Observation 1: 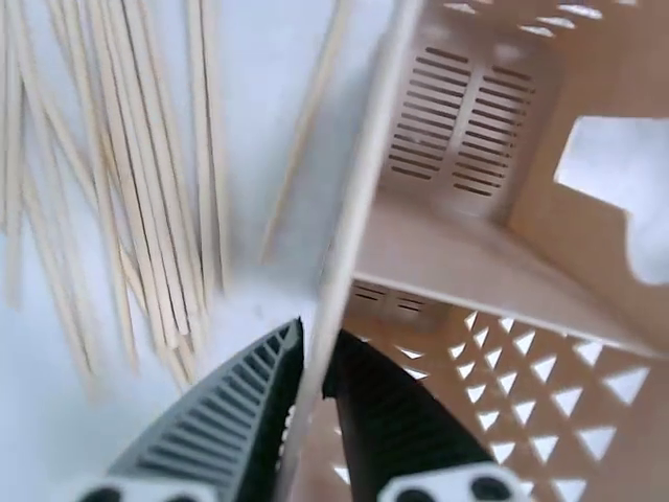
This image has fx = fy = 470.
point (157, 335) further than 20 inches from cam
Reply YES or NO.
NO
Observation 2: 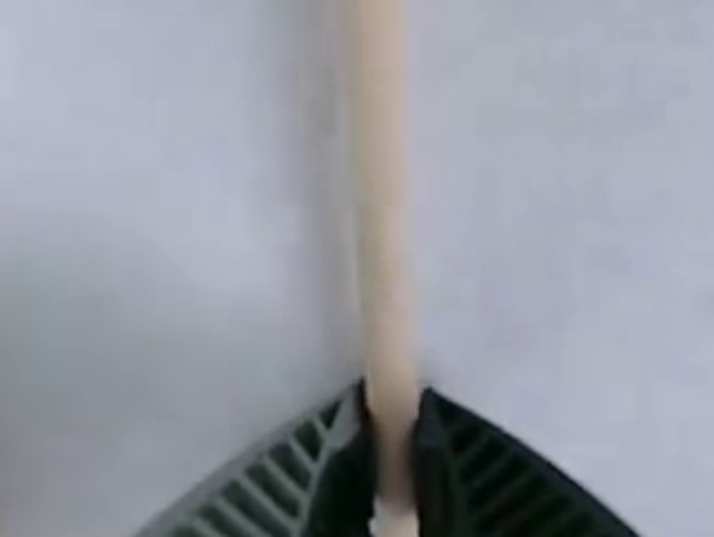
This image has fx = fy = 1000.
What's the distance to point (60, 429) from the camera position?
5 inches
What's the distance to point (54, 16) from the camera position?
4 inches
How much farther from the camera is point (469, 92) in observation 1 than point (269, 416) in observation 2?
3 inches
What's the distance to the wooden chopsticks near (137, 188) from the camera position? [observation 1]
9 inches
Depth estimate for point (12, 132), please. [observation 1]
9 inches
